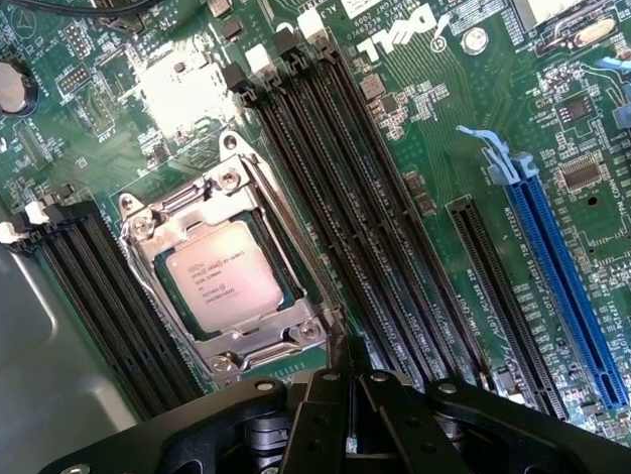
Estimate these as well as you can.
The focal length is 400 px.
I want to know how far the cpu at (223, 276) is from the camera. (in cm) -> 16.4 centimetres.
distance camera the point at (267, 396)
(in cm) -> 10.0 centimetres, roughly.
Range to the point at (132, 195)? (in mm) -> 173 millimetres, roughly.
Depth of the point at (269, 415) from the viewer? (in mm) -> That's 101 millimetres.
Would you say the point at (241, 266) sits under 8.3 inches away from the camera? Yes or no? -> yes
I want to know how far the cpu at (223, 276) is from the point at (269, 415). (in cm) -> Straight line: 7.4 centimetres.
